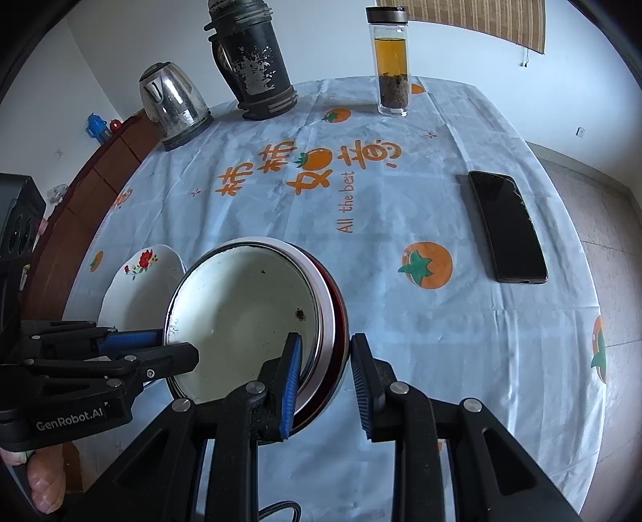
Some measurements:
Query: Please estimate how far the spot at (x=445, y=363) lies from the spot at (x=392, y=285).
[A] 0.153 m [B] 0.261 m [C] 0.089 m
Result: C
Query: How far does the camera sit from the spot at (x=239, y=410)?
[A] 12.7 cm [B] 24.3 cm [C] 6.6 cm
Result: C
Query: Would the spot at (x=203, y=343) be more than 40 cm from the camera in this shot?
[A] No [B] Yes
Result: A
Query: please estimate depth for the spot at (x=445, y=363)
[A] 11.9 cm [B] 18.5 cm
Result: B
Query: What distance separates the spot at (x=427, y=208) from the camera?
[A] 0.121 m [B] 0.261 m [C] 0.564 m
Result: B
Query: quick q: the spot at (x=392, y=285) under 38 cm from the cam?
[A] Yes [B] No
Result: A
